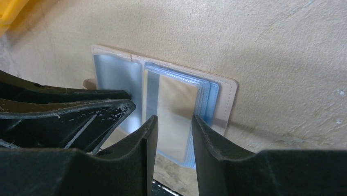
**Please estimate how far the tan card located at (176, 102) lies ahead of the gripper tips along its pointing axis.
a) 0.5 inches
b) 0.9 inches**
b

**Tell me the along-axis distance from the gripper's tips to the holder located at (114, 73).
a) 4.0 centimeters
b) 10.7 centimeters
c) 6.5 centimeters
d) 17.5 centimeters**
c

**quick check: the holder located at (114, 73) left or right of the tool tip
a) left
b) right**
a

